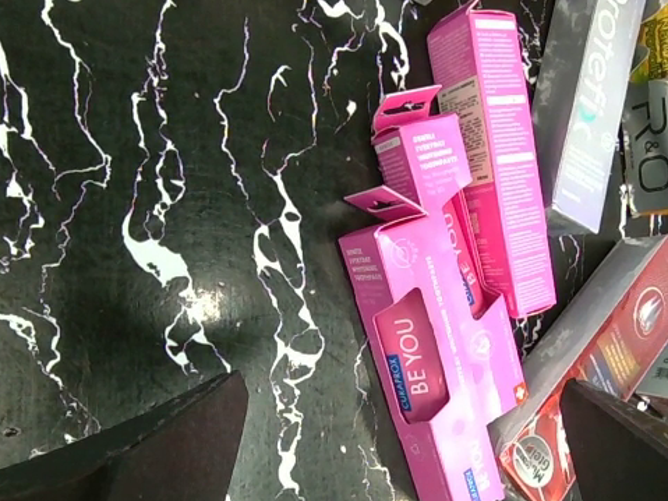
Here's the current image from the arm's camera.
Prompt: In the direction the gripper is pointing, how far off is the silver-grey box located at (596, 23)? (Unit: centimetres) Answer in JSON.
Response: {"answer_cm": 25.7}

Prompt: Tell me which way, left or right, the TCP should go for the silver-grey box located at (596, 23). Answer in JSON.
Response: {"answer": "right"}

